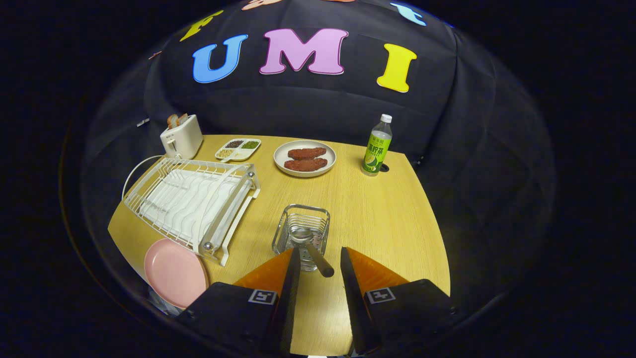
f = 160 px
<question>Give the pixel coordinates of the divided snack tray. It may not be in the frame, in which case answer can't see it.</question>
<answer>238,149</answer>
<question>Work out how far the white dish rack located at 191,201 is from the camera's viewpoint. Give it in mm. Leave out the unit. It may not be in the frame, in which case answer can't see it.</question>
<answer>323</answer>
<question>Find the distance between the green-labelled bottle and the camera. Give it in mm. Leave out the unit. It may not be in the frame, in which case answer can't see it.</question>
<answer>420</answer>
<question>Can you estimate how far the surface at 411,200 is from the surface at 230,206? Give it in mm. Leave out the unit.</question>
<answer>476</answer>
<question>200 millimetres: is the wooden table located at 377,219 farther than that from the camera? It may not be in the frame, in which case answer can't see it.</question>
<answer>Yes</answer>
